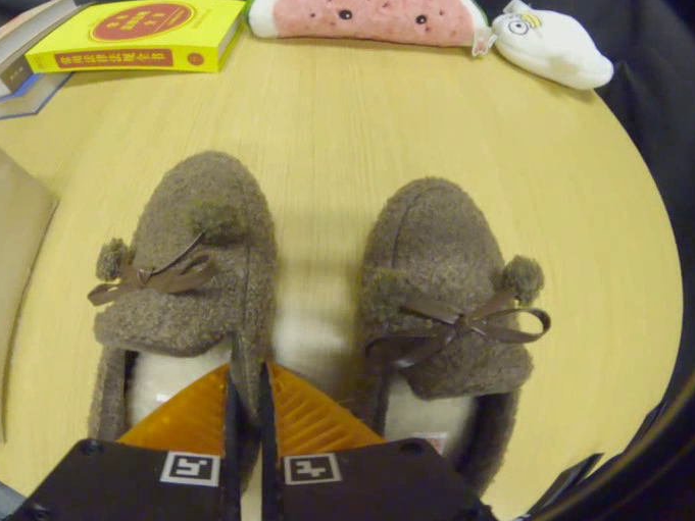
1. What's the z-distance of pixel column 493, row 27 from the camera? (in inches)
12.5 inches
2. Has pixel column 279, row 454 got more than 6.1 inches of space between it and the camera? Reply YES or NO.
NO
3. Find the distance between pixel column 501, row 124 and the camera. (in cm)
29.2 centimetres
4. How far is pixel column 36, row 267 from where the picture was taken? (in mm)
170 millimetres
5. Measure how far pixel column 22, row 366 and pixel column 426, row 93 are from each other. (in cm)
46.0 centimetres
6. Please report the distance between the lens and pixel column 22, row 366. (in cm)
13.5 centimetres
